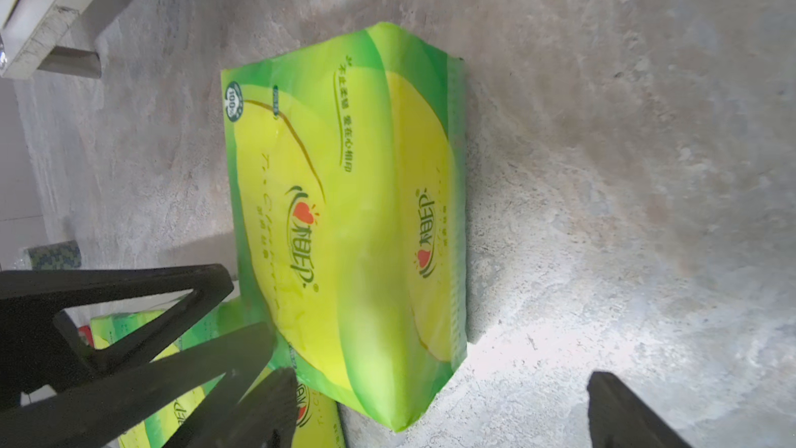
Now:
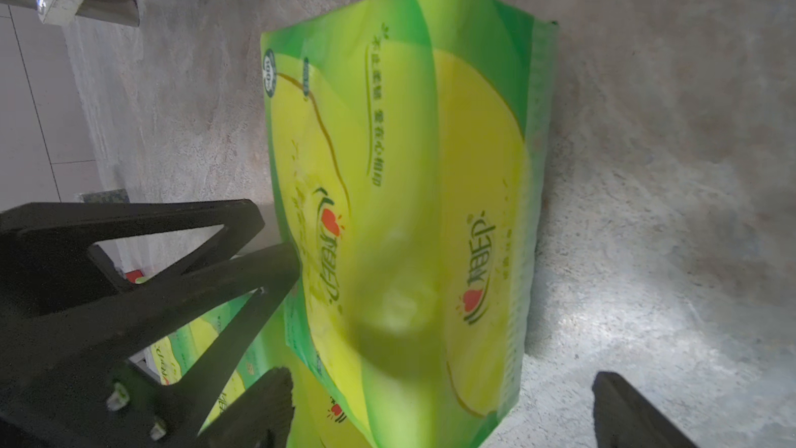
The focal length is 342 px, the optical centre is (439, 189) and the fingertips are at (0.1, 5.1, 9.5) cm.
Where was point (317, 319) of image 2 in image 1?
[286, 312]
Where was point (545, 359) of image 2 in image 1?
[477, 329]
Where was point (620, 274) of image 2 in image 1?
[522, 244]
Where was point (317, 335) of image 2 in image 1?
[287, 327]
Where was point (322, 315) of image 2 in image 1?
[294, 304]
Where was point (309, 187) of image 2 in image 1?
[281, 190]
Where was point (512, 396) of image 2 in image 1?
[461, 351]
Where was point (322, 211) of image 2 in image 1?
[295, 206]
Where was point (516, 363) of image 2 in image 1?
[460, 321]
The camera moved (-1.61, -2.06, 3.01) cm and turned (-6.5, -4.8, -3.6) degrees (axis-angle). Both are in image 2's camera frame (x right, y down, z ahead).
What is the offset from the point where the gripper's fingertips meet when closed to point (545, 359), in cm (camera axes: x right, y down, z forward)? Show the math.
Same point in image 1: (477, 329)
Lens distortion: small
Corrected for the turn = (477, 329) rotated by (6.5, 4.8, 3.6) degrees = (497, 290)
Disparity in y = 290 - 359 = -69 px
Pixels from centre = 290 - 189 = 101 px
Depth = (focal length · move down - pixels from centre · move ahead) / disparity = (342 · (-2.06) - 101 · 3.01) / (-69) = (-704.52 - 304.01) / (-69) = -1008.53 / (-69) = 14.6 cm
Right of the camera ≈ 4.5 cm
Down from the camera ≈ 6.7 cm
From the fingertips = (right, down, depth) - fingertips = (4.5, 6.7, 14.6) - (0.1, 5.1, 9.5) = (4.4, 1.6, 5.1) cm
Would closing now pinch that exact spot? no
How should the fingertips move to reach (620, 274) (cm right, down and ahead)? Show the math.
Same point in image 1: (522, 244)
Lens distortion: small
Corrected for the turn = (522, 244) rotated by (6.5, 4.8, 3.6) degrees = (549, 212)
Disparity in x = 549 - 620 = -71 px
Pixels from centre = 549 - 439 = 110 px
Depth = (focal length · move right - pixels from centre · move ahead) / disparity = (342 · (-1.61) - 110 · 3.01) / (-71) = (-550.62 - 331.1) / (-71) = -881.72 / (-71) = 12.4 cm
Right of the camera ≈ 6.6 cm
Down from the camera ≈ 2.9 cm
From the fingertips = (right, down, depth) - fingertips = (6.6, 2.9, 12.4) - (0.1, 5.1, 9.5) = (6.5, -2.2, 2.9) cm
Would closing now pinch that exact spot? no
